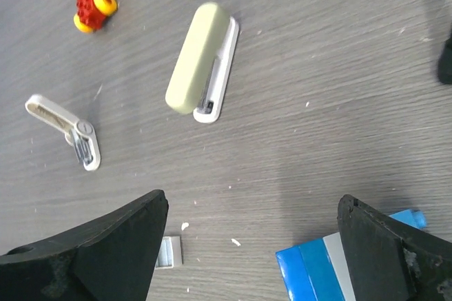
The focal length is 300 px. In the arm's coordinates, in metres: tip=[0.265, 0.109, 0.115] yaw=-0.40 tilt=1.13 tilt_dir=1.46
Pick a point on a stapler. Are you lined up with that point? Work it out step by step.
Stapler: pixel (77, 129)
Going straight down, the gripper lands at: (320, 205)
Gap right in the picture ~ -0.310 m
Gap up in the picture ~ 0.101 m
Picture right, in the arm's axes = (cos(yaw), sin(yaw)) = (cos(-0.40), sin(-0.40)) = (0.921, -0.389)
Picture up, in the arm's axes = (-sin(yaw), cos(yaw)) = (0.389, 0.921)
Move = gap right * picture right + gap up * picture up = -0.310 * (0.921, -0.389) + 0.101 * (0.389, 0.921) = (-0.246, 0.214) m
Goal = tip + move = (0.265, 0.109) + (-0.246, 0.214) = (0.019, 0.323) m
Length of the move = sqrt((-0.246)**2 + 0.214**2) = 0.326 m
Lined up (within 0.02 m)? 0.326 >= 0.02, so no
